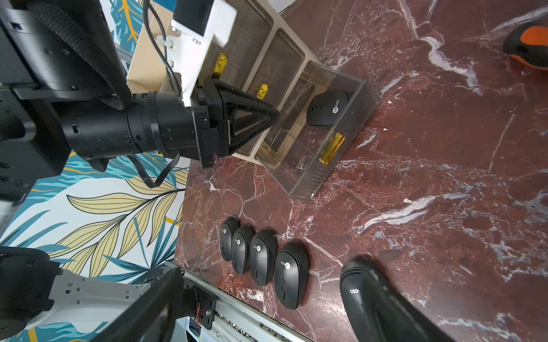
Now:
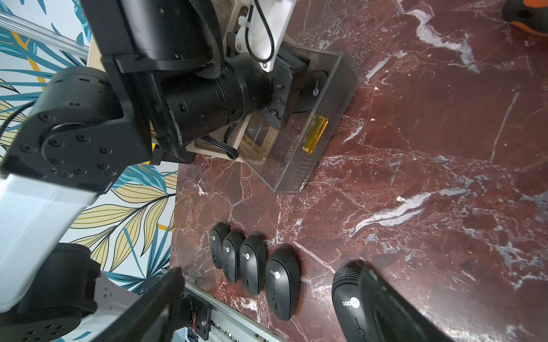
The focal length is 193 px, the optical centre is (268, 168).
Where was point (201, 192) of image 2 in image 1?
[212, 188]
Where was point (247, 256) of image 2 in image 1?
[258, 248]
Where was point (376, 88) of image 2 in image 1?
[389, 102]
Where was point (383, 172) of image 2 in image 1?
[393, 176]
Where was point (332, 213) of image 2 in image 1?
[342, 212]
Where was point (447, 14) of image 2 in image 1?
[456, 43]
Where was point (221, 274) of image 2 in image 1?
[229, 266]
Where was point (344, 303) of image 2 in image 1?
[351, 290]
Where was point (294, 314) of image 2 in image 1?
[301, 304]
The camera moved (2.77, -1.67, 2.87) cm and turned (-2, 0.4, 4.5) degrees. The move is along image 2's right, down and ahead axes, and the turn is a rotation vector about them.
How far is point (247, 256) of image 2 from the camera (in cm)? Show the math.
In image 1: (258, 248)
Lens distortion: small, but non-square pixels can throw off triangulation
Estimated depth ≈ 35.7 cm
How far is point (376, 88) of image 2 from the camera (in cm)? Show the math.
In image 1: (389, 102)
Lens distortion: small, but non-square pixels can throw off triangulation
Estimated depth ≈ 26.0 cm
